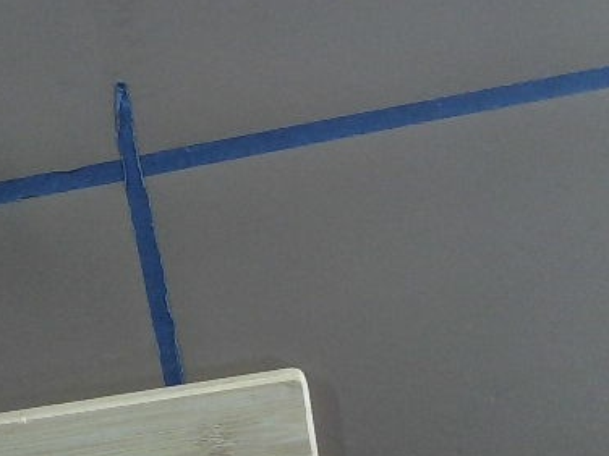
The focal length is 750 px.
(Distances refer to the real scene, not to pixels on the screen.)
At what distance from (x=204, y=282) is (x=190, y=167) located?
0.052 meters

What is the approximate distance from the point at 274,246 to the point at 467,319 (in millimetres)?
95

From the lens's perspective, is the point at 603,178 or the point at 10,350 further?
the point at 603,178

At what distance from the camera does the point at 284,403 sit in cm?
32.4

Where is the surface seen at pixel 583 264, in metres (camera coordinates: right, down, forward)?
(0.129, 0.017, 0.355)

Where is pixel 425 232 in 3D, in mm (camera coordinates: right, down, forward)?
(55, 2, 347)

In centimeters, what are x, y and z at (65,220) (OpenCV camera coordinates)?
(-10.6, -0.3, 32.9)

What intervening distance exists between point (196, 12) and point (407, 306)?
0.537ft

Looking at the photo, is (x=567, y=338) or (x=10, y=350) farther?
(x=567, y=338)

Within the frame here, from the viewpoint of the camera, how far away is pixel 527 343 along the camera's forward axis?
352 mm

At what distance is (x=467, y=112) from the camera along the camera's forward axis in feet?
1.145

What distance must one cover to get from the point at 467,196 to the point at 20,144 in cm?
20.2

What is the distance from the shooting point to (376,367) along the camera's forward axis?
1.129 feet

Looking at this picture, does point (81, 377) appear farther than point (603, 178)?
No

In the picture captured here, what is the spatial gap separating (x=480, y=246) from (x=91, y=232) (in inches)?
6.93

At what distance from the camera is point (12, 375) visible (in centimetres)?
32.6

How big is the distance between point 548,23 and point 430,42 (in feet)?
0.186

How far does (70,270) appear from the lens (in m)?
0.329

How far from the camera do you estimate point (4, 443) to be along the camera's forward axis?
0.312 m

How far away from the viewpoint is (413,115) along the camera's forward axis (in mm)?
346

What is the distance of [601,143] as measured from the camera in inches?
14.01
